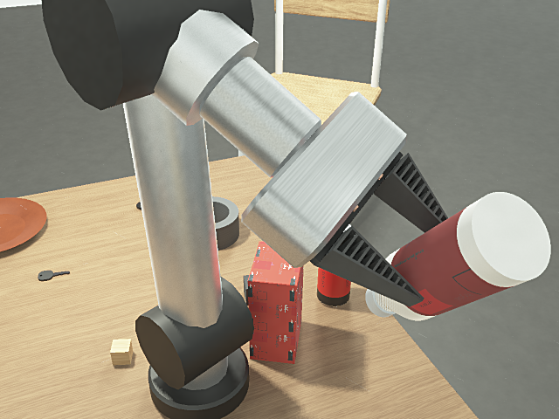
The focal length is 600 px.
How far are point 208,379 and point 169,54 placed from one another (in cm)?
48.4

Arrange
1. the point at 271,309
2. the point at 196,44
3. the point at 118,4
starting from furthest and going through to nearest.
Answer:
the point at 271,309, the point at 196,44, the point at 118,4

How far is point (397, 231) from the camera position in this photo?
2.24 meters

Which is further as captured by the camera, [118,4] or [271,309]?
[271,309]

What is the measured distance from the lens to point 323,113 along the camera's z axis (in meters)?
2.02

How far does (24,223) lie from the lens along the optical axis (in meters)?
1.13

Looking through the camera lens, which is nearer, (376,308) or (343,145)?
(343,145)

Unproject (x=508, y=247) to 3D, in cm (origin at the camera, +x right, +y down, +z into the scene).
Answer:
(13.5, 2.2, 35.3)

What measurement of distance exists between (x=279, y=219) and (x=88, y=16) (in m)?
0.18

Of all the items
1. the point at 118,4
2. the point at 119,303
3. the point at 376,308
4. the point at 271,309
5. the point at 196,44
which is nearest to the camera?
the point at 118,4

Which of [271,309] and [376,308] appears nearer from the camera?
[376,308]

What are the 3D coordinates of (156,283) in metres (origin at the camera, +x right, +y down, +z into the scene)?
(-0.143, 0.086, 0.694)

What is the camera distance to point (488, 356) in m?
1.72

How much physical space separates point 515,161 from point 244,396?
7.458 ft

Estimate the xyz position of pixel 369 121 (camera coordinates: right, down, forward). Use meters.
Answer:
(0.064, -0.063, 0.428)

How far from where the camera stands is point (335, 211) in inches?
15.37

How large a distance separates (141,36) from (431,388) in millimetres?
633

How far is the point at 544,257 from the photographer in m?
0.36

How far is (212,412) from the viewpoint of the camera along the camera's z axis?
75.0 cm

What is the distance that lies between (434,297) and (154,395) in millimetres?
486

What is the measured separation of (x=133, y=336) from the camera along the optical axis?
888 mm

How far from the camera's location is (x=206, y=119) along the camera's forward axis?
0.42 meters

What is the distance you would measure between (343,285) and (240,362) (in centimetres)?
21.2
